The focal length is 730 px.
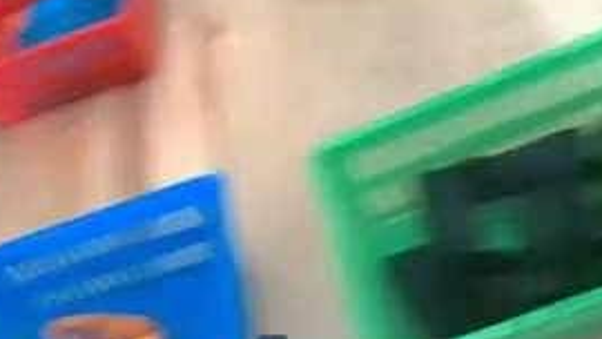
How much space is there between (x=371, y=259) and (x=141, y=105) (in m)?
0.222

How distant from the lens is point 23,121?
0.503 m

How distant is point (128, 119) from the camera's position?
0.467 m

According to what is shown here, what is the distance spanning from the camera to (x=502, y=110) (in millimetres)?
321

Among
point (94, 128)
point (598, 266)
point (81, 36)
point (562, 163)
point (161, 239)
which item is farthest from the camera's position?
point (94, 128)

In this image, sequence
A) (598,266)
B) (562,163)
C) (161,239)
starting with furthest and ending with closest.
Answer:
(161,239) → (562,163) → (598,266)

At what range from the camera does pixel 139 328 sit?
35.0 centimetres

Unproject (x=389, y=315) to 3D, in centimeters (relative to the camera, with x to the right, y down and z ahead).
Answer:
(3.6, 6.1, 29.6)

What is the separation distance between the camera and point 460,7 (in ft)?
1.394

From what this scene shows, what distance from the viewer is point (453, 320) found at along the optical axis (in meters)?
0.287

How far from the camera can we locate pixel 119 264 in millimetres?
366

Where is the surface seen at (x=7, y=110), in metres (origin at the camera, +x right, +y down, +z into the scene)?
(-0.199, -0.039, 0.492)

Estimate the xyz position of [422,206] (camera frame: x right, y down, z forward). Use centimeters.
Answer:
(5.5, 1.7, 33.2)

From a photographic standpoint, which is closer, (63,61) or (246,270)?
(246,270)

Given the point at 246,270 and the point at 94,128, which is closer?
the point at 246,270

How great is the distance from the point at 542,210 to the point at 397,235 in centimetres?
7.1

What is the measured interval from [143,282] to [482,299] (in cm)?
18.1

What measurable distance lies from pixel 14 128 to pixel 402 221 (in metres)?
0.299

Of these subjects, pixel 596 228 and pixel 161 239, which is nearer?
pixel 596 228

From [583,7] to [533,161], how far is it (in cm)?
12.1

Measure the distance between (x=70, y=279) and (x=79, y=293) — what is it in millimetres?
12

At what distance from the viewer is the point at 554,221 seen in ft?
0.945

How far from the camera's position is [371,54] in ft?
1.400
